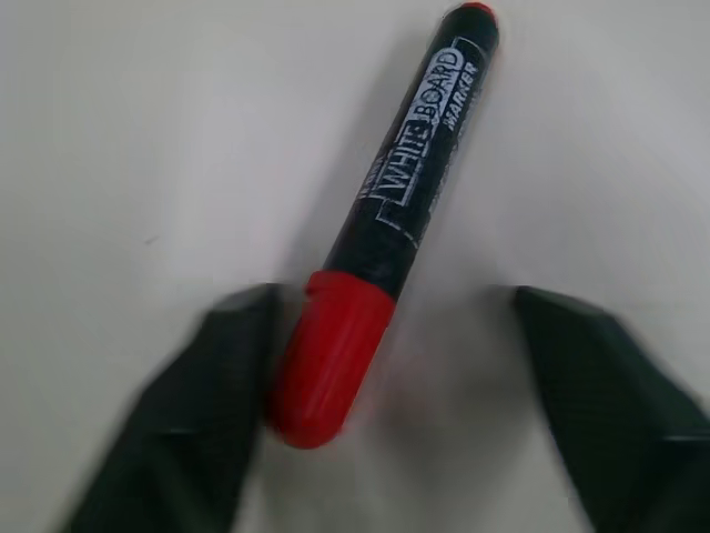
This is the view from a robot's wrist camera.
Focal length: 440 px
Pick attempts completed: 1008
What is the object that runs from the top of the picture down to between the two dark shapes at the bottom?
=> It is a whiteboard marker.
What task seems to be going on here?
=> The gripper seems to be about to pick up the marker.
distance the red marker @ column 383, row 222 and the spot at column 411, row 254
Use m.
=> 0.009m
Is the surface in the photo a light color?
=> Yes, it is.
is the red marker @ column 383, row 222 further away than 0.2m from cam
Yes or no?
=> no
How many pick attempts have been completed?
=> 1008 pick attempts
